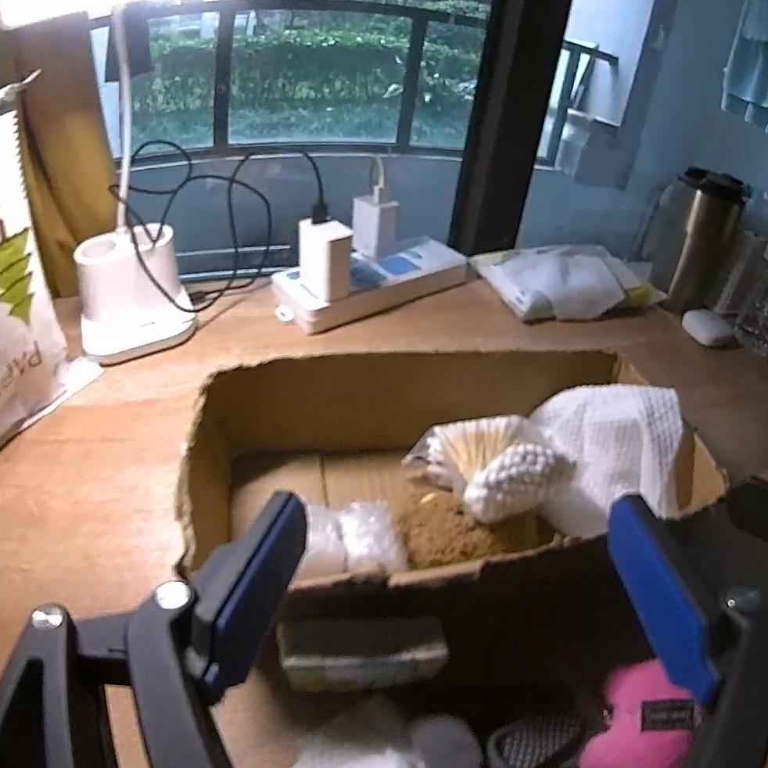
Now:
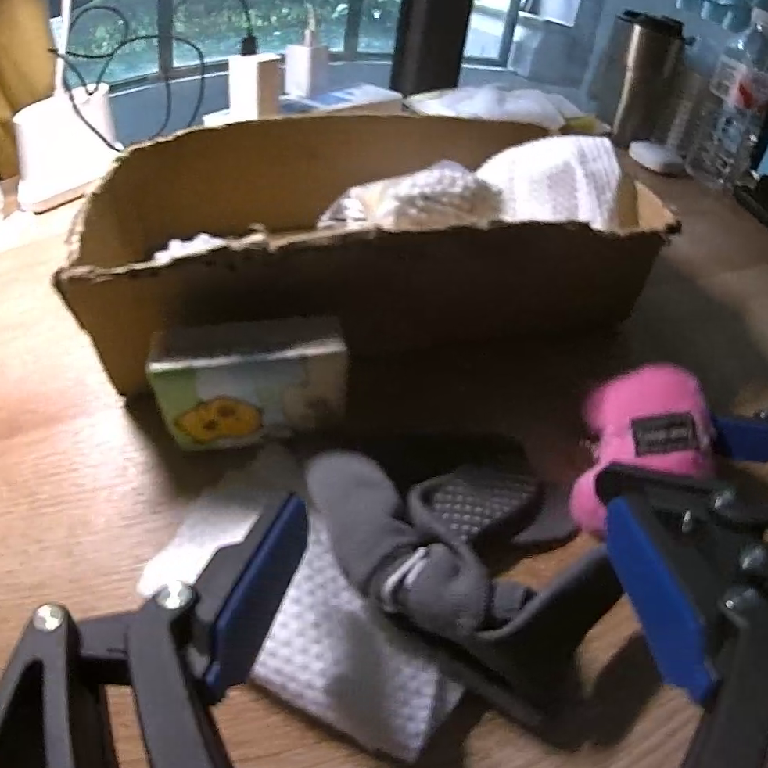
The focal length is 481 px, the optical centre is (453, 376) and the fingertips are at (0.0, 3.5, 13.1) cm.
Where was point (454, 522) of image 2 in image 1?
[518, 761]
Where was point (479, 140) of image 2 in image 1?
[551, 375]
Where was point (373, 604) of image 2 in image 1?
out of view
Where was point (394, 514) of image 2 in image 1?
out of view
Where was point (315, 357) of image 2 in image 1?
[423, 659]
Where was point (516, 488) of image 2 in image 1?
[565, 730]
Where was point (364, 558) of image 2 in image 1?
out of view
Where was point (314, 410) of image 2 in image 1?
[415, 680]
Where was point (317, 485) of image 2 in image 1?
[421, 746]
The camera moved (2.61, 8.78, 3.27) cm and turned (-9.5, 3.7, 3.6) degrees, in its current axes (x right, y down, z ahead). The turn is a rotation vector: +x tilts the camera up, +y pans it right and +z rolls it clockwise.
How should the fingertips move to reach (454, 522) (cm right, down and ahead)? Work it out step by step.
Match in image 1: (518, 761)
Lens distortion: too large to triangulate
Estimated depth ≈ 14.9 cm
Right of the camera ≈ 0.0 cm
Down from the camera ≈ 4.7 cm
From the fingertips = (right, down, depth) - fingertips = (0.0, 4.7, 14.9) - (0.0, 3.5, 13.1) = (0.0, 1.2, 1.8) cm
If I closed now, would that point be between the fingertips? maybe
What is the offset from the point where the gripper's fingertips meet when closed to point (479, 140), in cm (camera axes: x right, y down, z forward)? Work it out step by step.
Match in image 1: (551, 375)
Lens distortion: too large to triangulate
Estimated depth ≈ 26.9 cm
Right of the camera ≈ 1.6 cm
Down from the camera ≈ -14.5 cm
From the fingertips = (right, down, depth) - fingertips = (1.6, -14.5, 26.9) - (0.0, 3.5, 13.1) = (1.6, -18.0, 13.8) cm
If I closed now, would that point be between the fingertips? no
